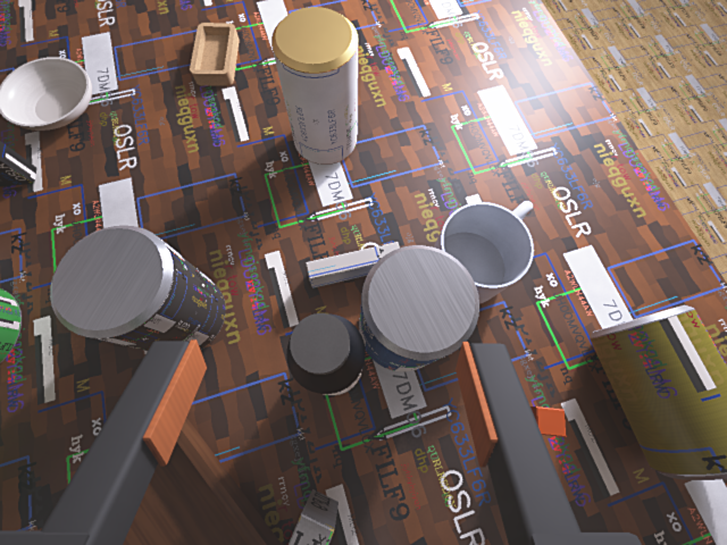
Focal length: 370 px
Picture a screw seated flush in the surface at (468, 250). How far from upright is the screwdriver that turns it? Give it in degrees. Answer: 0
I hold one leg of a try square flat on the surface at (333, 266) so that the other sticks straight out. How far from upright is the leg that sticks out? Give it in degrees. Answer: 1
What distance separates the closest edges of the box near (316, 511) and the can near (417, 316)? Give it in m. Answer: 0.11
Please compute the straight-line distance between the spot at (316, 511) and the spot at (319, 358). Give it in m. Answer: 0.13
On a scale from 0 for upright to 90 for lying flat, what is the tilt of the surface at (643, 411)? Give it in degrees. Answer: 13
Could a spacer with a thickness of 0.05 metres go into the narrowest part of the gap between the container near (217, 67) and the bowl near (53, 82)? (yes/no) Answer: Yes.
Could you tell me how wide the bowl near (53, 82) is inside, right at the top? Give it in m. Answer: 0.09
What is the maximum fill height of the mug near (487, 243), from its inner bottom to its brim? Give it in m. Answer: 0.05
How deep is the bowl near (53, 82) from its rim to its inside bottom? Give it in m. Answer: 0.02
